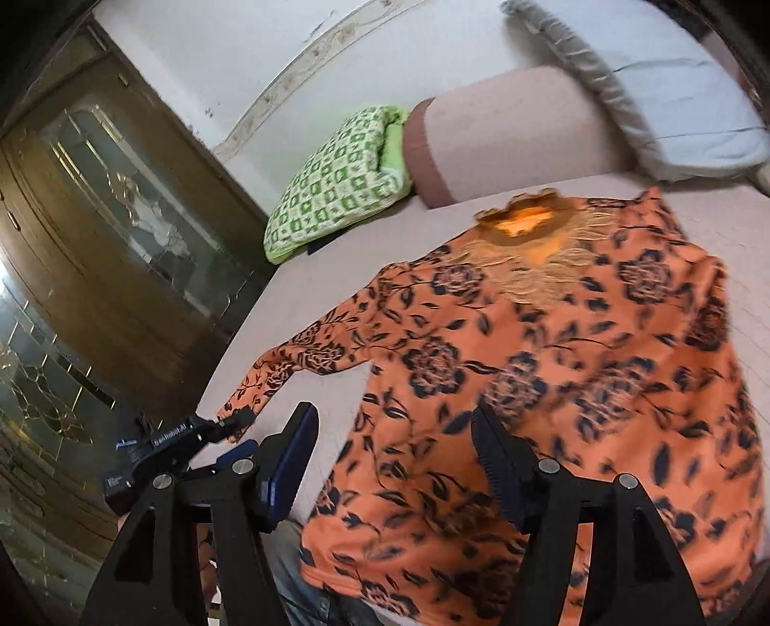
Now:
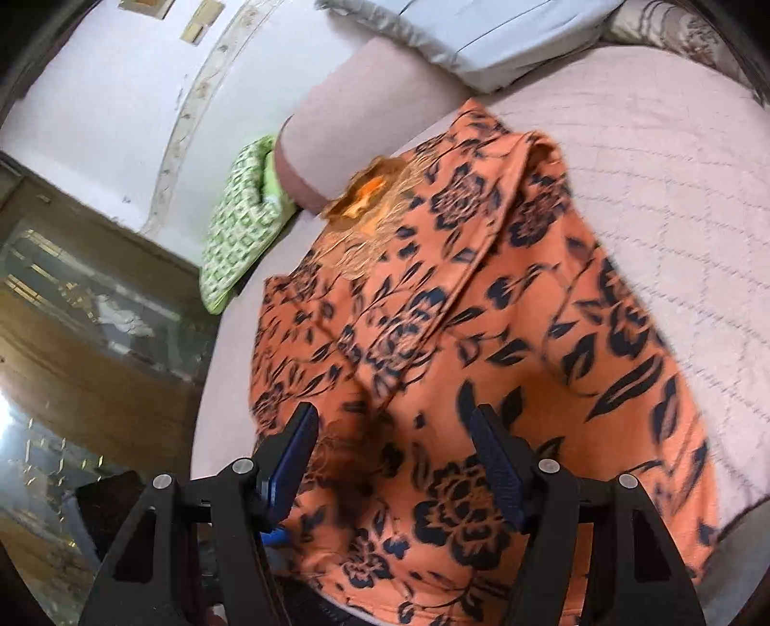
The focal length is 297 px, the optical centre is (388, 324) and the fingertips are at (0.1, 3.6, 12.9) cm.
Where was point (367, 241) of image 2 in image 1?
[534, 270]
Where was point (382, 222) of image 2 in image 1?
[555, 259]
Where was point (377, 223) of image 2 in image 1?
[547, 256]
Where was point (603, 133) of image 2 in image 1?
[749, 278]
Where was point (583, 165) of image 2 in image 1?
[736, 299]
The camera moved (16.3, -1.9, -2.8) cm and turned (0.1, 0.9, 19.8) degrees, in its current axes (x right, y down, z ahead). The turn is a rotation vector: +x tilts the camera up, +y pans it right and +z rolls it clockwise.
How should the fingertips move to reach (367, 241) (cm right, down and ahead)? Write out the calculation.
In image 1: (534, 270)
Lens distortion: too large to triangulate
Estimated depth ≈ 34.1 cm
Right of the camera ≈ -2.4 cm
Down from the camera ≈ -9.9 cm
From the fingertips = (right, down, depth) - fingertips = (-2.4, -9.9, 34.1) - (0.1, 3.6, 12.9) = (-2.5, -13.5, 21.2) cm
Between the fingers? no
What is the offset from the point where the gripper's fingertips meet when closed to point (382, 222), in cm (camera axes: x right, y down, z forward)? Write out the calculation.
In image 1: (555, 259)
Lens distortion: too large to triangulate
Estimated depth ≈ 33.6 cm
Right of the camera ≈ -0.6 cm
Down from the camera ≈ -12.1 cm
From the fingertips = (right, down, depth) - fingertips = (-0.6, -12.1, 33.6) - (0.1, 3.6, 12.9) = (-0.7, -15.7, 20.7) cm
Between the fingers? no
